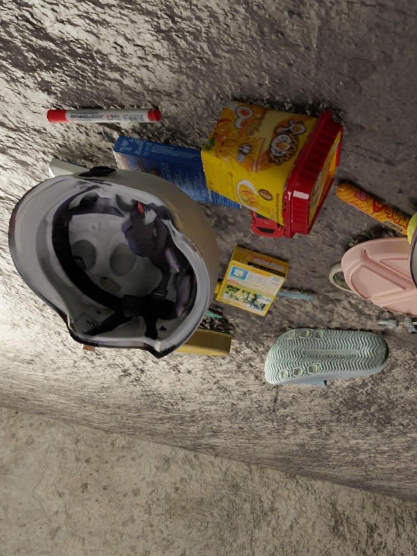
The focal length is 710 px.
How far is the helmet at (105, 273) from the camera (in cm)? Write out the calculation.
Opposite edges: (11, 259), (219, 259)
Physical size across the line of sight ≈ 25.7 cm
Apparent size = 219 − 11 = 208 px
Depth = focal length × physical size / apparent size = 710 × 25.7 / 208 = 87.7 cm
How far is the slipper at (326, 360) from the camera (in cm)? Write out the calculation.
Opposite edges: (266, 356), (388, 356)
Physical size across the line of sight ≈ 22.4 cm
Apparent size = 388 − 266 = 122 px
Depth = focal length × physical size / apparent size = 710 × 22.4 / 122 = 130.4 cm
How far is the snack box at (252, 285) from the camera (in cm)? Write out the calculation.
Opposite edges: (225, 271), (280, 290)
Physical size across the line of sight ≈ 9.1 cm
Apparent size = √((280 − 225)² + (290 − 271)²) = 58 px
Depth = focal length × physical size / apparent size = 710 × 9.1 / 58 = 111.4 cm
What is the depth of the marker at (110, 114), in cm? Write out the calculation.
Opposite edges: (46, 116), (161, 115)
Physical size across the line of sight ≈ 13.1 cm
Apparent size = √((161 − 46)² + (116 − 115)²) = 115 px
Depth = focal length × physical size / apparent size = 710 × 13.1 / 115 = 80.9 cm
